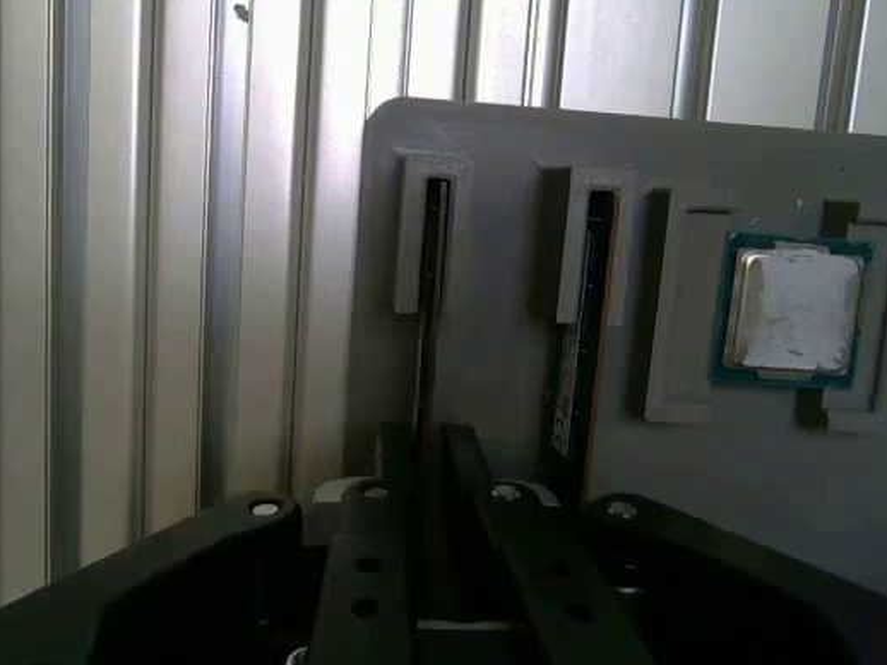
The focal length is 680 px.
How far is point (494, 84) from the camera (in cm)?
17.1
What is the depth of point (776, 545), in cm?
18.1
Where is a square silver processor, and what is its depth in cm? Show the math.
Pixel: (795, 290)
Edges: (785, 378), (803, 243)
Span in pixels = sqrt((803 - 785)^2 + (378 - 243)^2) = 136 px
Actual span ≈ 3.3 cm
Depth = focal length * actual span / span in pixels = 680 * 3.3 / 136 = 16.5 cm
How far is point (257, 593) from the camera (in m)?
0.102
